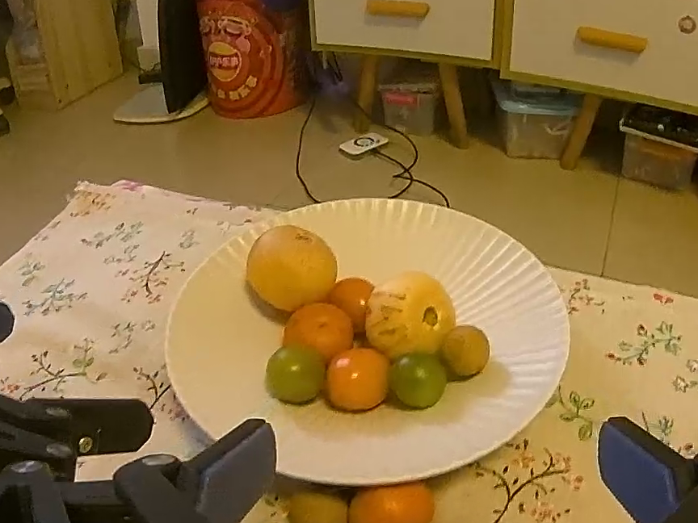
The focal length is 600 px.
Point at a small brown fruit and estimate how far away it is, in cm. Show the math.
Position in the image: (465, 349)
Edge pixels: (452, 328), (478, 373)
Span in pixels = sqrt((478 - 452)^2 + (373 - 328)^2) = 52 px
Actual span ≈ 2.6 cm
Distance = focal length * actual span / span in pixels = 600 * 2.6 / 52 = 30.0 cm
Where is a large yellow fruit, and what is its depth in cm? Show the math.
Position in the image: (291, 269)
Edge pixels: (250, 248), (331, 290)
Span in pixels = sqrt((331 - 250)^2 + (290 - 248)^2) = 91 px
Actual span ≈ 5.2 cm
Distance = focal length * actual span / span in pixels = 600 * 5.2 / 91 = 34.3 cm
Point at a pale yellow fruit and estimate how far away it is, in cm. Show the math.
Position in the image: (409, 315)
Edge pixels: (364, 320), (454, 308)
Span in pixels = sqrt((454 - 364)^2 + (320 - 308)^2) = 91 px
Actual span ≈ 4.8 cm
Distance = focal length * actual span / span in pixels = 600 * 4.8 / 91 = 31.6 cm
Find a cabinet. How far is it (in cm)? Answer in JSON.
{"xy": [409, 6], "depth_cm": 102.7}
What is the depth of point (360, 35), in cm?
109.4
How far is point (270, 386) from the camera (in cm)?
29.9
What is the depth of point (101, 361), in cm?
32.5
